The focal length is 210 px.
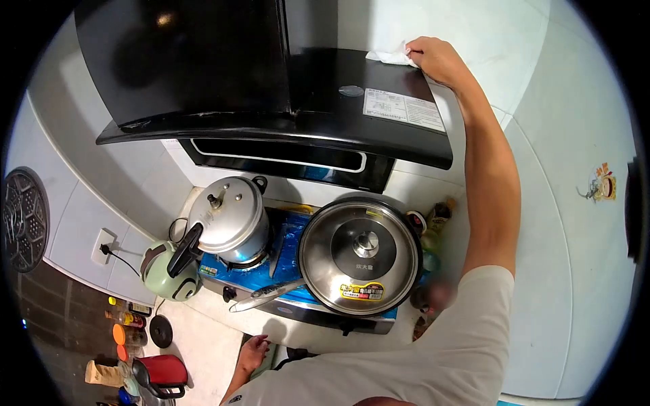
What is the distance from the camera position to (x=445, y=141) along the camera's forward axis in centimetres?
16.8

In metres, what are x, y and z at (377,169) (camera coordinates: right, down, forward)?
(0.146, -0.111, 0.549)

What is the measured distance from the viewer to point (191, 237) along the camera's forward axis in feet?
1.528

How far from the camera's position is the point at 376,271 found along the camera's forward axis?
1.818ft

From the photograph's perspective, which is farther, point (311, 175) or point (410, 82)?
point (311, 175)

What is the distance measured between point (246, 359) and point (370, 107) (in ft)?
2.014

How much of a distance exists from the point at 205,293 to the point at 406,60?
37.30 inches

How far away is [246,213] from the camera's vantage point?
1.664 feet

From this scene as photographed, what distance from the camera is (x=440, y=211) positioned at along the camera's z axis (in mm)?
635

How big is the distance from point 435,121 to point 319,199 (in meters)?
0.618

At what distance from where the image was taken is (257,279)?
63.3 centimetres

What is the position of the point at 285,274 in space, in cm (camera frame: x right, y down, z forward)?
(-12.4, 21.0, 64.2)

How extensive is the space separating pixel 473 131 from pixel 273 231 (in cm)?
66.1

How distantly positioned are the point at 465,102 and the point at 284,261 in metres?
0.640

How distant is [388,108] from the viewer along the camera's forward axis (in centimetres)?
19.2

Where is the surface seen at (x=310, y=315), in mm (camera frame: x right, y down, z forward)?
(-41, 330, 590)

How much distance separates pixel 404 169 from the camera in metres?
0.596

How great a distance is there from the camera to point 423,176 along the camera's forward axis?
606 mm

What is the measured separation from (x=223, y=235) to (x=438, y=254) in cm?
71.7
